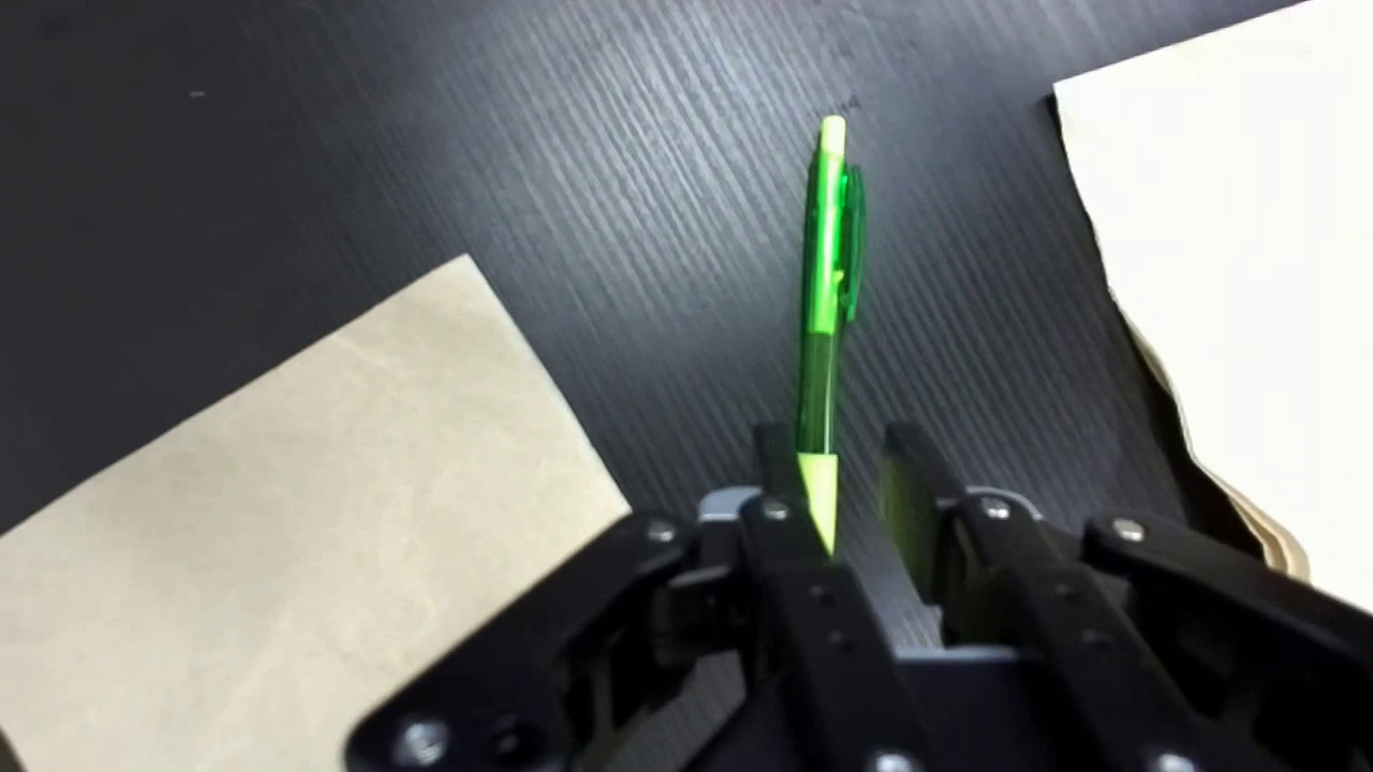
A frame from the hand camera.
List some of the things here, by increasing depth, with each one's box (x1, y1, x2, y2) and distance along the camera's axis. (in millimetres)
brown paper sheet: [0, 257, 628, 772], 201 mm
green pen: [795, 116, 866, 552], 205 mm
brown paper sheet: [1054, 0, 1373, 610], 212 mm

